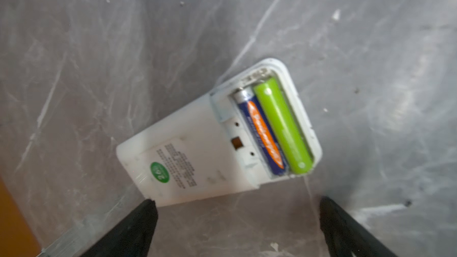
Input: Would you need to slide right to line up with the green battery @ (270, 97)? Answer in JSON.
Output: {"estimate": true}
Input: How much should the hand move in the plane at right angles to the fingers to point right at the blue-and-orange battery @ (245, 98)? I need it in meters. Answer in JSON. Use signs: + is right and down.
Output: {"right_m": 0.004, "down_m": -0.058}
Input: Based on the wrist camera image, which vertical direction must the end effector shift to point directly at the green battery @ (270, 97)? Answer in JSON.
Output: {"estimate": "up"}
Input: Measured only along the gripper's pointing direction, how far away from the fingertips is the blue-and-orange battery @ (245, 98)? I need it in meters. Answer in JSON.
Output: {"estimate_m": 0.010}
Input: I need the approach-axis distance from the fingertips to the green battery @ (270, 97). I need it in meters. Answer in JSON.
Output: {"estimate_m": 0.006}
